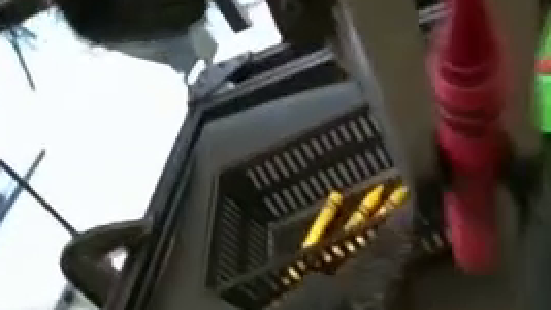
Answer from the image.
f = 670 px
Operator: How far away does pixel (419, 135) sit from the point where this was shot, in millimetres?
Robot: Approx. 104 millimetres
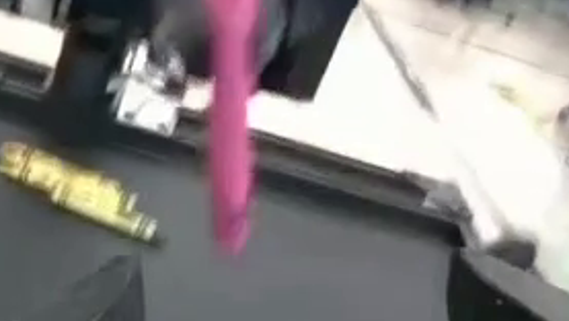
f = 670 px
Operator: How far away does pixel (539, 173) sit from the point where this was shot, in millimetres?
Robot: Approx. 3395 millimetres
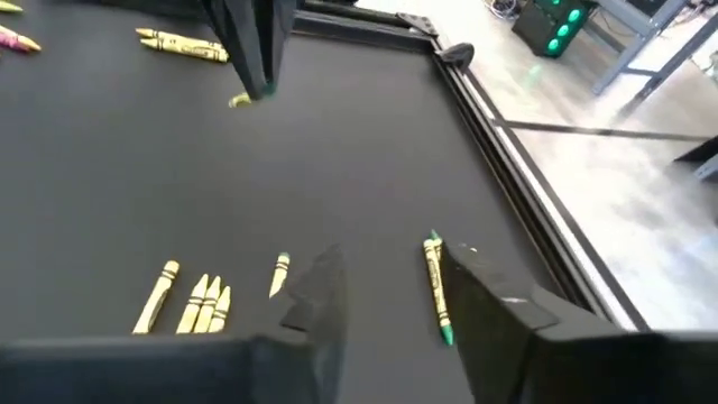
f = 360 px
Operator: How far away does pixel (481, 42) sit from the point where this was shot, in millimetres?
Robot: Approx. 2860 millimetres
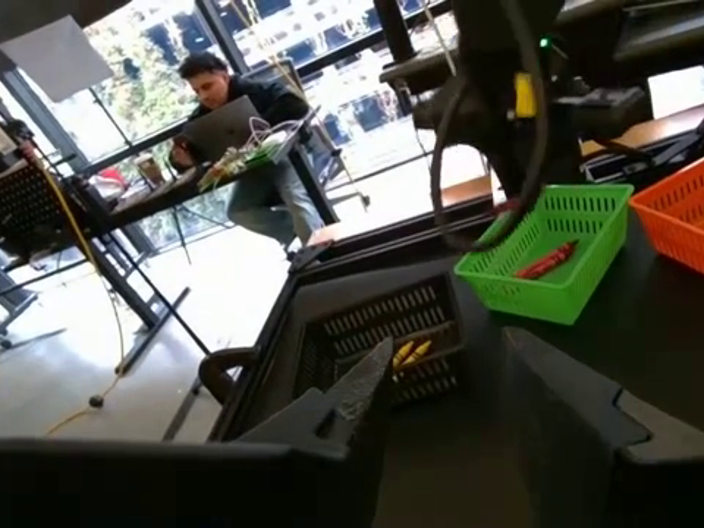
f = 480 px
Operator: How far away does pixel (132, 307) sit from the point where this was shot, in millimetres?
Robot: Approx. 2804 millimetres
